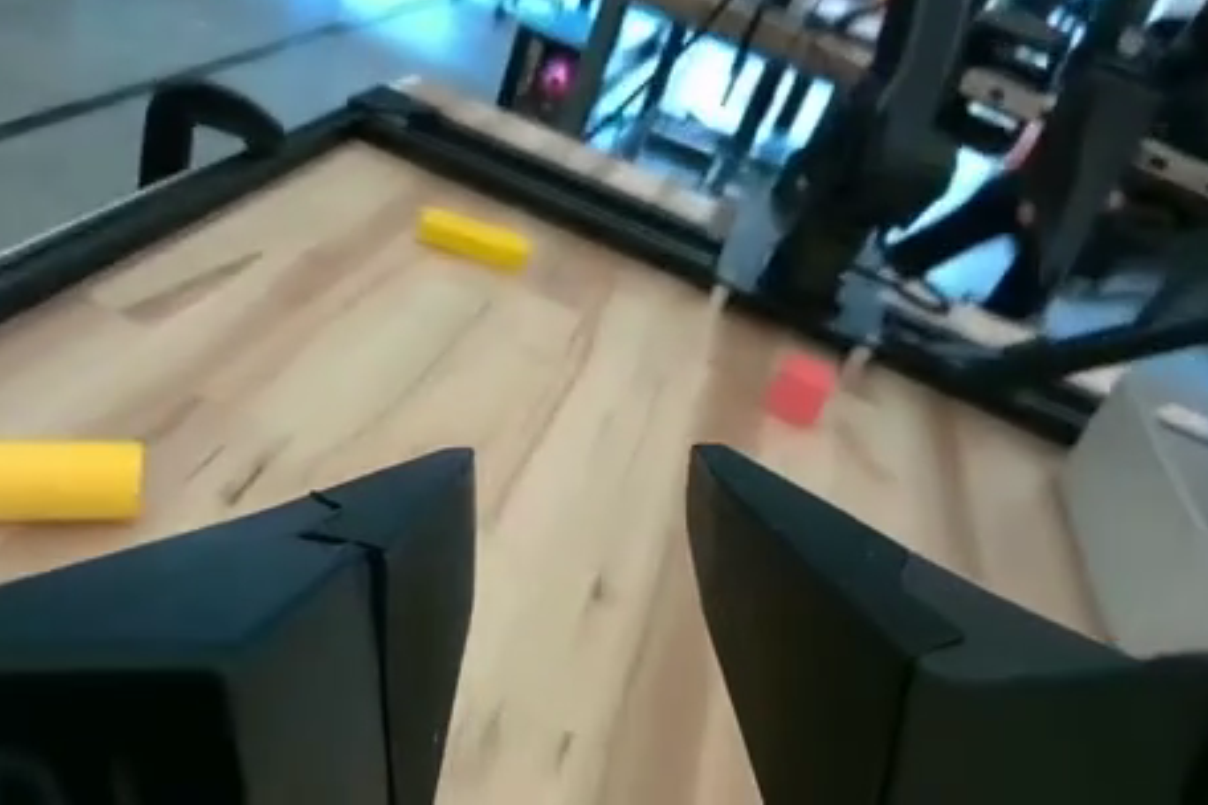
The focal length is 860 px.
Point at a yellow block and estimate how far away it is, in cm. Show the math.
Location: (46, 480)
Edge pixels: (49, 440), (49, 522)
Apparent span = 522 - 440 = 82 px
True span ≈ 3.0 cm
Distance = focal length × true span / apparent span = 860 × 3.0 / 82 = 31.5 cm
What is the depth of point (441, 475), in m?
0.095
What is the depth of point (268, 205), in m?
0.563
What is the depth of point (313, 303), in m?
0.490
